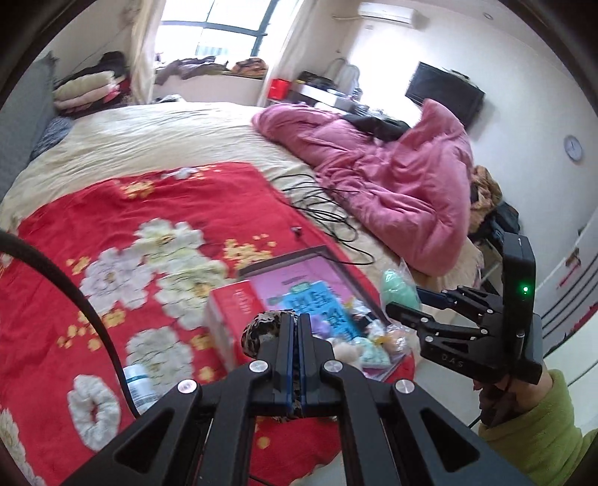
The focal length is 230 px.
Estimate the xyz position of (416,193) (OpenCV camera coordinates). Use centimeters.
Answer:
(35.4, -20.2, 59.4)

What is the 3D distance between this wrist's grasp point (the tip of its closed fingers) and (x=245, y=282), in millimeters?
212

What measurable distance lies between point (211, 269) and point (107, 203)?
0.35m

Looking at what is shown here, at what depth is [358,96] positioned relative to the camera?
2.27 meters

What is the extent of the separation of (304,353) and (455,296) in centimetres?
21.9

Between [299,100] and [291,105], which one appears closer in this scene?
[291,105]

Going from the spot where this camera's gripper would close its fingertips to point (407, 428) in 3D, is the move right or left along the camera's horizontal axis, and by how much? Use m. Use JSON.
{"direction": "right", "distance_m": 0.031}

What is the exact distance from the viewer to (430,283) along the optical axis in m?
0.62

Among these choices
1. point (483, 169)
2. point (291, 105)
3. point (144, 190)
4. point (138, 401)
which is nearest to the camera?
point (138, 401)

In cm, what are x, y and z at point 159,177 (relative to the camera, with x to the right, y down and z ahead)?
(-40.0, -24.6, 54.9)

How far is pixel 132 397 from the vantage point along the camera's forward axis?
0.648 feet

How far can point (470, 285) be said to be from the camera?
0.77 m

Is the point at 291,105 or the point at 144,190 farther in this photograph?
the point at 291,105

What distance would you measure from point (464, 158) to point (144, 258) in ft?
2.93

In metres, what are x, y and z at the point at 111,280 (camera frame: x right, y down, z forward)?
(-0.349, 0.036, 0.326)

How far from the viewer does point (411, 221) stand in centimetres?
57.3

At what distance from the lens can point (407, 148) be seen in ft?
2.11

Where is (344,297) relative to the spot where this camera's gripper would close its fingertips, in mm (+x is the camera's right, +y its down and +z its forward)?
(101, 42, 345)

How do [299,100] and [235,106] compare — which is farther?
[299,100]

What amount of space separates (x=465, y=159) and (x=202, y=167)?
32.96 inches

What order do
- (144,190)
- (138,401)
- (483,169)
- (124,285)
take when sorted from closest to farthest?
1. (138,401)
2. (124,285)
3. (144,190)
4. (483,169)

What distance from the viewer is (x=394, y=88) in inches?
74.82

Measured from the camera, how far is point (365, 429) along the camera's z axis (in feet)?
0.15

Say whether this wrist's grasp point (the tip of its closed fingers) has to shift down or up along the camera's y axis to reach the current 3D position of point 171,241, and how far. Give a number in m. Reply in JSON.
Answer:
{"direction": "up", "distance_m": 0.077}

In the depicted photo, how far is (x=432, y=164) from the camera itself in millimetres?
529

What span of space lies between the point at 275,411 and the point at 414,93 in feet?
8.76

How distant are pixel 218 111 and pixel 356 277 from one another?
1.40 metres
